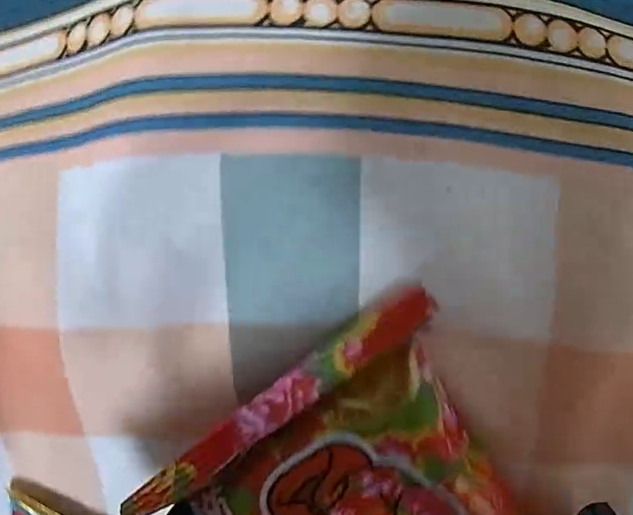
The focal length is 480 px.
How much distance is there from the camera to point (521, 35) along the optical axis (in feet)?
0.27

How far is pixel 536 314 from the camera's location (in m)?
0.09

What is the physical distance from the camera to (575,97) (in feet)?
0.27

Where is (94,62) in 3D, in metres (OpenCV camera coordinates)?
(-0.044, -0.041, 0.084)

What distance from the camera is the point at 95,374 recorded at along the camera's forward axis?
0.285ft

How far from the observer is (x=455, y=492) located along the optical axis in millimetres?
86

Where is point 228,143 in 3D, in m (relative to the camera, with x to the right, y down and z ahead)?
(-0.016, -0.021, 0.084)

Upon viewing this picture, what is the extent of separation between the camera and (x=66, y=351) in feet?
0.28

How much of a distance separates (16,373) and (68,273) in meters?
0.03

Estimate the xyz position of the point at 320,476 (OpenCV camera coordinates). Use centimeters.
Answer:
(0.0, 4.2, 8.7)

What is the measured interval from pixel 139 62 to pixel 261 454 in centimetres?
7.9

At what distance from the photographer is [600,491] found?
0.288ft

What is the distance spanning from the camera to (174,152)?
84 millimetres

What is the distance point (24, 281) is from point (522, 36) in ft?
0.35

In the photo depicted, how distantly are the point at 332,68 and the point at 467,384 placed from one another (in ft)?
0.21

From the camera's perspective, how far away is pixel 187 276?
8.5cm

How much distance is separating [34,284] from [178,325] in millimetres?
33

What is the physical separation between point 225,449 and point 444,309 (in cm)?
4.8
